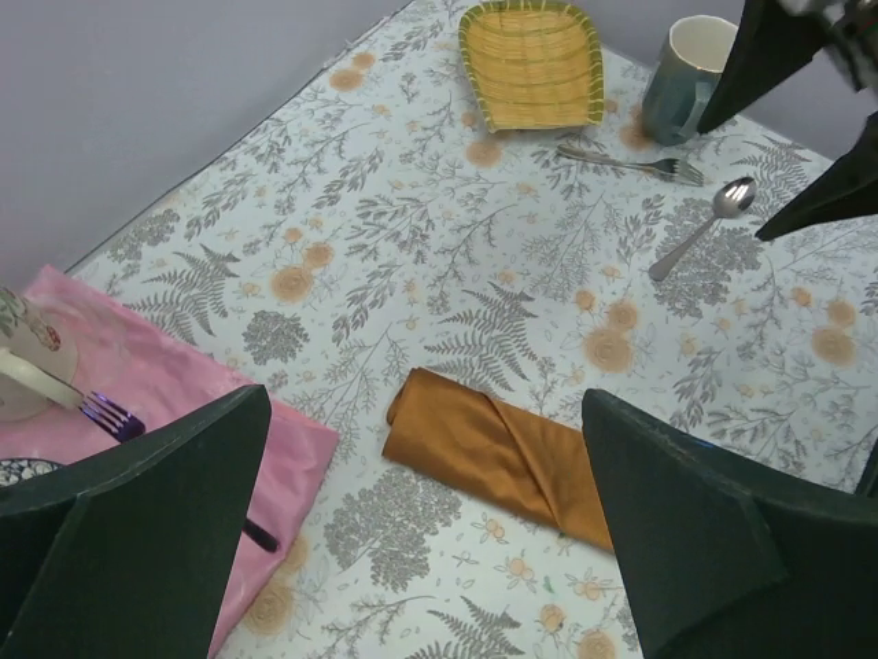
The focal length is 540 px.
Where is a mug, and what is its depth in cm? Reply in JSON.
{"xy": [700, 41], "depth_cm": 54.4}
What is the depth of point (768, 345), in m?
0.51
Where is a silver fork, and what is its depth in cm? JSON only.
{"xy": [672, 168], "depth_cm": 59.7}
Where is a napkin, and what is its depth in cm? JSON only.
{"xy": [495, 452], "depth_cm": 44.9}
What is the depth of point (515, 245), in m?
0.56
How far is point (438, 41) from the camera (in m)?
0.69
